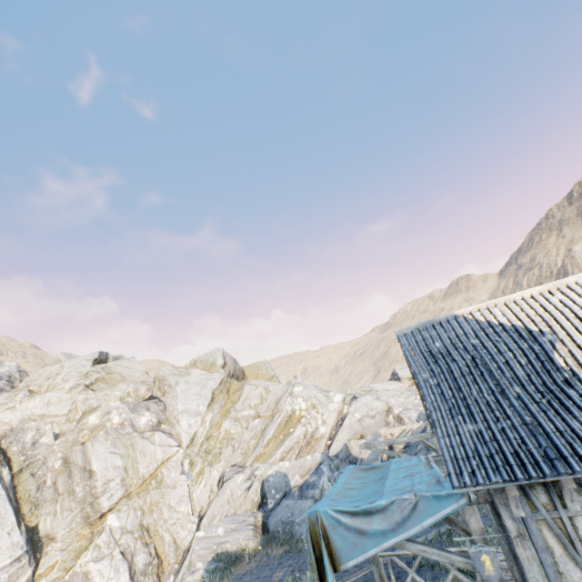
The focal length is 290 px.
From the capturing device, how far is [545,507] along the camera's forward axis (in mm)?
4594

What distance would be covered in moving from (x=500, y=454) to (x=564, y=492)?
0.90 m

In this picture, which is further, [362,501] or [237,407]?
[237,407]

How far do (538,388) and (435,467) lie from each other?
3.02m

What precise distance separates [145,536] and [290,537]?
11.9 meters

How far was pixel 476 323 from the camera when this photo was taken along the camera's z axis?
7.12 metres

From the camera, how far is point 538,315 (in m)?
6.54

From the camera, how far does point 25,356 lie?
75438mm

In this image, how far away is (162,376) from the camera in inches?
1109

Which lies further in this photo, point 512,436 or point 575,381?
point 575,381

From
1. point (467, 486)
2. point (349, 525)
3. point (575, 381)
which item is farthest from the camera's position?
point (349, 525)

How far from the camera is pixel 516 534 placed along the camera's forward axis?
4672 mm

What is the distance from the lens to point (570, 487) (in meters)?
4.27

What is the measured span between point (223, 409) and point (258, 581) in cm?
1624

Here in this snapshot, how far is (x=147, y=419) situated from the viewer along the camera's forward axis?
23562 mm

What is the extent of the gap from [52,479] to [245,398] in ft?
47.9

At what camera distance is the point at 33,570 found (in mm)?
17234

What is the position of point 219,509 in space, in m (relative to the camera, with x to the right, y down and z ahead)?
(-4.27, 13.08, 17.41)

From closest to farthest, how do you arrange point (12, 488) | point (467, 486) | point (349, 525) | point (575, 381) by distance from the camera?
point (467, 486) < point (575, 381) < point (349, 525) < point (12, 488)

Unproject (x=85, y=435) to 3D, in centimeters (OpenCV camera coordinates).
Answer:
(-1604, 1128, 2277)

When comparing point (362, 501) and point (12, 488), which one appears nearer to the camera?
point (362, 501)

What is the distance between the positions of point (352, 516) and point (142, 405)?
23.9 meters

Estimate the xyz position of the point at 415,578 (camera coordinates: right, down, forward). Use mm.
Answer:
(3512, 8144, 8234)
